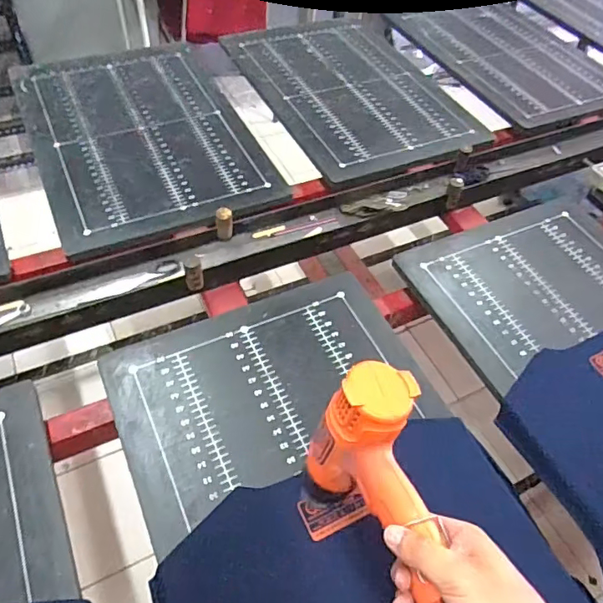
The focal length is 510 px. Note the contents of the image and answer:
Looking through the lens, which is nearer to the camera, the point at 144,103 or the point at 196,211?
the point at 196,211

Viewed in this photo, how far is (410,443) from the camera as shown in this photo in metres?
0.69

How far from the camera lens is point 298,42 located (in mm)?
1332

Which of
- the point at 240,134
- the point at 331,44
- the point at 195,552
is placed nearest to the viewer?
the point at 195,552

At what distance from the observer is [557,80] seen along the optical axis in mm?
1290

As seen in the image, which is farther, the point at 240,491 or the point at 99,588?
the point at 99,588

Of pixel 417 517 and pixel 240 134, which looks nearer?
pixel 417 517

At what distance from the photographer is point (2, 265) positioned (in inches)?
31.38

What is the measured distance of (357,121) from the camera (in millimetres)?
1114

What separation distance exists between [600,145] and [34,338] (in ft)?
3.75

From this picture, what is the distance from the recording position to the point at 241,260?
848 mm

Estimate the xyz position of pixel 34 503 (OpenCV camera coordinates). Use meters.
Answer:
(-0.301, 0.228, 0.579)

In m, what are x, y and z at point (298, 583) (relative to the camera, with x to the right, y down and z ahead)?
(-0.003, 0.307, 0.558)

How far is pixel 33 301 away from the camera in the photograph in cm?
73.9

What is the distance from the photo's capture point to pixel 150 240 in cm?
84.4

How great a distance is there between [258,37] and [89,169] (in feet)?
2.15

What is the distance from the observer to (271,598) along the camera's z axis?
0.55 metres

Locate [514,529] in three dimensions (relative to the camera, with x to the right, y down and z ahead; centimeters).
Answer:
(25.7, 27.6, 61.9)

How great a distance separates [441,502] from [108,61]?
1.17 meters

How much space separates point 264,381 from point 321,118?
0.66 m

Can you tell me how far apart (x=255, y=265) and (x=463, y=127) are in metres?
0.61

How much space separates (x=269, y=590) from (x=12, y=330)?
19.12 inches

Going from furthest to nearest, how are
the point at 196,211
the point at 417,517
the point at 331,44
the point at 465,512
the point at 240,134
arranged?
1. the point at 331,44
2. the point at 240,134
3. the point at 196,211
4. the point at 465,512
5. the point at 417,517
